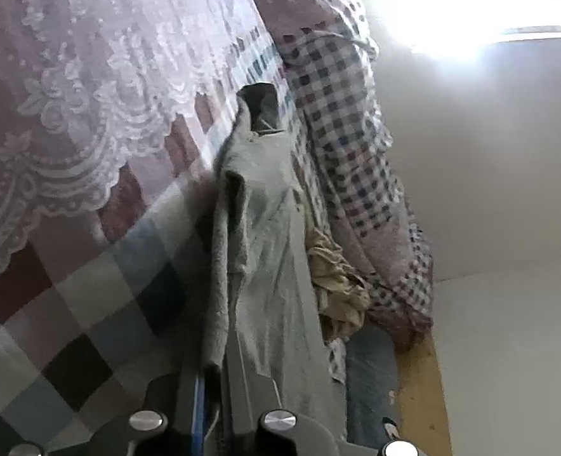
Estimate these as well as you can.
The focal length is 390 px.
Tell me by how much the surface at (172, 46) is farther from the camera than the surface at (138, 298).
The depth gap between the surface at (138, 298) and the farther surface at (172, 46) is 3.1cm.
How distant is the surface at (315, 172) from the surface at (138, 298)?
The distance of the surface at (138, 298) from the surface at (315, 172) is about 89.2cm.
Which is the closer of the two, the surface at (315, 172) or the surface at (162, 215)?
Checking the surface at (315, 172) against the surface at (162, 215), the one with less depth is the surface at (162, 215).
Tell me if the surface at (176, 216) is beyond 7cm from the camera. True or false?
True
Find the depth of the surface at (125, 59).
From where the picture was taken, the surface at (125, 59) is about 13.2cm away.
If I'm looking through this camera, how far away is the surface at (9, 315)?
The surface at (9, 315) sits 10.2cm from the camera.
